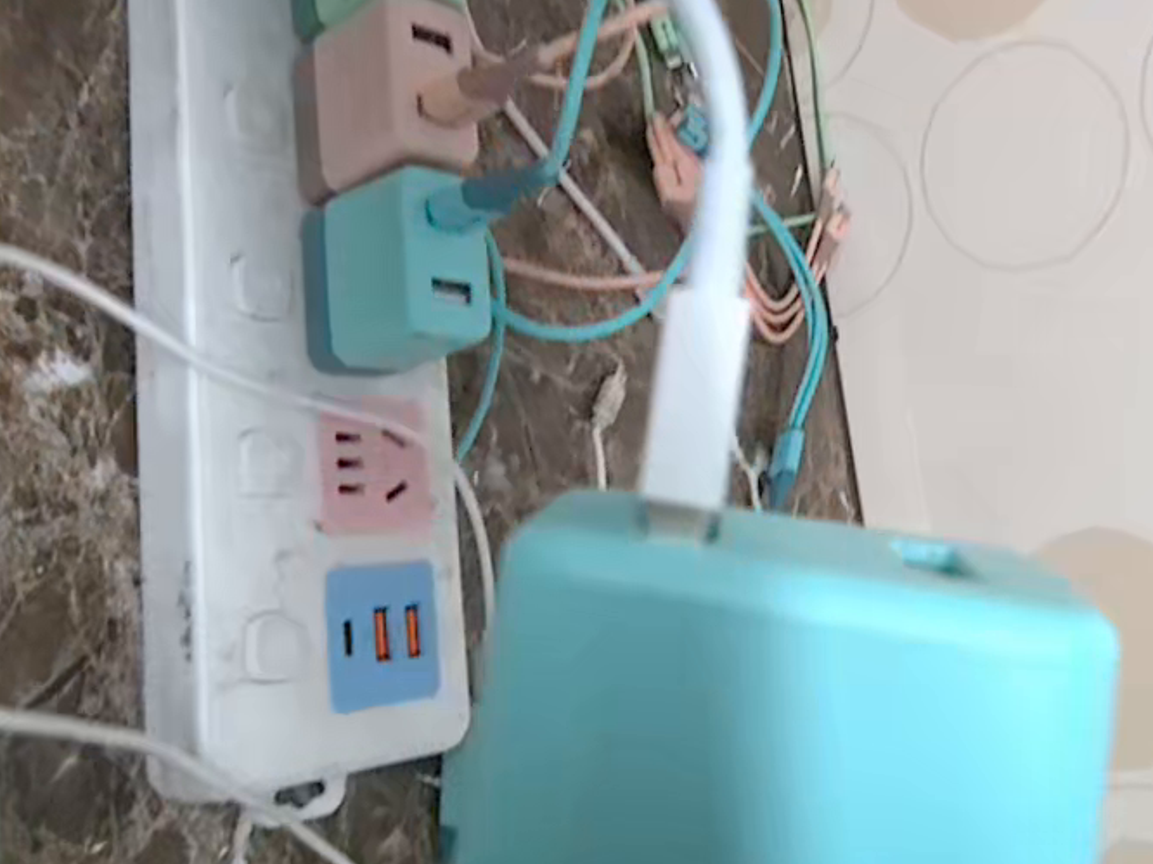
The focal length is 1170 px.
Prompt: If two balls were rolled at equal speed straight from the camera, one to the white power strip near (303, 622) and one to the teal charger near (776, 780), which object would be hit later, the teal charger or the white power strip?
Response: The white power strip

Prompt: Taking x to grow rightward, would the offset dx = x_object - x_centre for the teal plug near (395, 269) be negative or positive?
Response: Negative

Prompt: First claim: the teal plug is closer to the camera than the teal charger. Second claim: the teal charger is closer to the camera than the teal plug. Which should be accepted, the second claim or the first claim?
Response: The second claim

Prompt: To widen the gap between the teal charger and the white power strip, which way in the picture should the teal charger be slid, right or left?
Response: Right

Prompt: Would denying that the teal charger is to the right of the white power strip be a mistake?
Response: Yes

